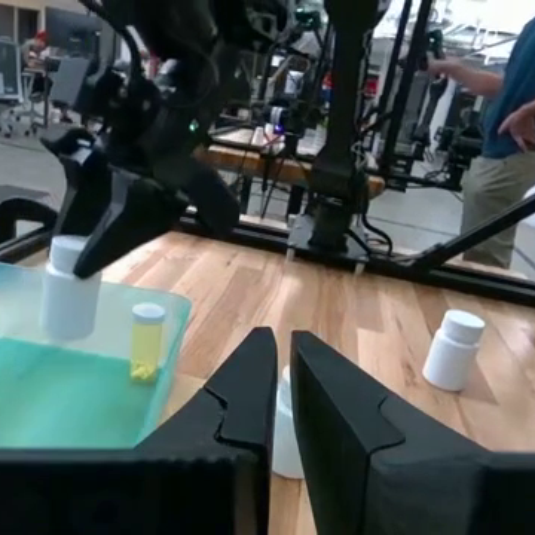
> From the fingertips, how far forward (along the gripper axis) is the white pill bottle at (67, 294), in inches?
It's 9.0 inches.
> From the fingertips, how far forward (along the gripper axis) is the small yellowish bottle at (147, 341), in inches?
It's 9.7 inches.
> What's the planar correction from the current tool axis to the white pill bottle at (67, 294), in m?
Move the gripper 0.140 meters to the left and 0.081 meters down.
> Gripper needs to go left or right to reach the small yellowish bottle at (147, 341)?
I'm going with left.
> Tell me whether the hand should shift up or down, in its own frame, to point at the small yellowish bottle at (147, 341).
The gripper should go down.
